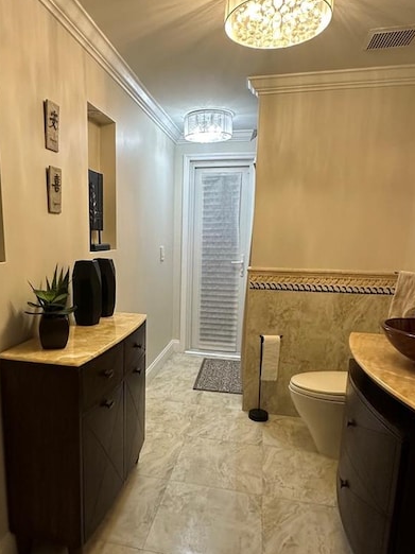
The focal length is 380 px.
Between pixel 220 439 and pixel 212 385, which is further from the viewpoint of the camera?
pixel 212 385

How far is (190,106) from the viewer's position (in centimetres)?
319

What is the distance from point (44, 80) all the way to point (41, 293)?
925 mm

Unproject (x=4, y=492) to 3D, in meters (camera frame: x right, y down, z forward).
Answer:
(-0.81, 0.86, 1.37)

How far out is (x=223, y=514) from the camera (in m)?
1.79

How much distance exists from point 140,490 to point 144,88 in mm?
2608

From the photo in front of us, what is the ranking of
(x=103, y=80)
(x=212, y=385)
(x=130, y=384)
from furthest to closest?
(x=212, y=385) > (x=103, y=80) > (x=130, y=384)

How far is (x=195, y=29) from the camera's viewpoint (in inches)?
79.6

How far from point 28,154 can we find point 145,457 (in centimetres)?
177

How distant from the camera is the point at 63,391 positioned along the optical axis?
1300mm

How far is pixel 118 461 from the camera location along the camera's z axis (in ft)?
5.61

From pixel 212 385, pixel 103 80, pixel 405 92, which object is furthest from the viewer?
pixel 212 385

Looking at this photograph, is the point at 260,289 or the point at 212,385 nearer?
the point at 260,289

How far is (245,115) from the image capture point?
11.3ft

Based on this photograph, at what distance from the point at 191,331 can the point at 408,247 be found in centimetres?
230

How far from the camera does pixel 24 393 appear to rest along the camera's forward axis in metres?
1.33

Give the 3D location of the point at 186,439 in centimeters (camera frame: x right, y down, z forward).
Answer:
(-15, 108, 243)

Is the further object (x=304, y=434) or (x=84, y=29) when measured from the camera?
(x=304, y=434)

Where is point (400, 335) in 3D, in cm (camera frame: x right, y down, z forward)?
(67, 21, 141)

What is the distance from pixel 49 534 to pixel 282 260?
2.18 metres

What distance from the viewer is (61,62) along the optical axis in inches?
69.5

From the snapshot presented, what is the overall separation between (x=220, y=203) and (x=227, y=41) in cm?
198

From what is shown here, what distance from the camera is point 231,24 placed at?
5.29 ft
